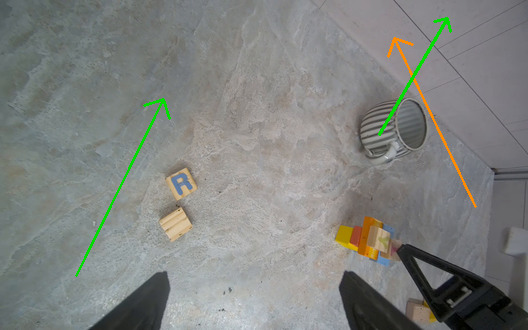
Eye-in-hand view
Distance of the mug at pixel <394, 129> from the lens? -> I'd say 307 millimeters.
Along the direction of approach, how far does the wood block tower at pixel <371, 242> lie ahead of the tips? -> Looks like 146 millimeters.
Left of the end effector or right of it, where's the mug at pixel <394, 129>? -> Right, no doubt.
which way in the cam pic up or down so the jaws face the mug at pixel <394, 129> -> Move the hand up.
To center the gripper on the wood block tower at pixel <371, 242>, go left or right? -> Going by the photo, right.
